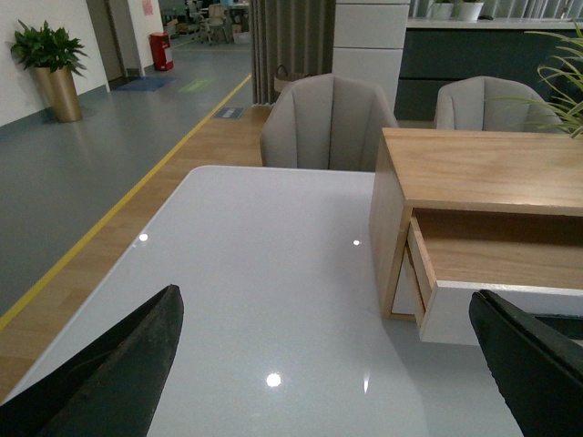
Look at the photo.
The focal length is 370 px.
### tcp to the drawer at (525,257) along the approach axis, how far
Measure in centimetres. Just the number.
28

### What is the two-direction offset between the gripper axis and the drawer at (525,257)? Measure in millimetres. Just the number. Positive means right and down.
(273, 182)

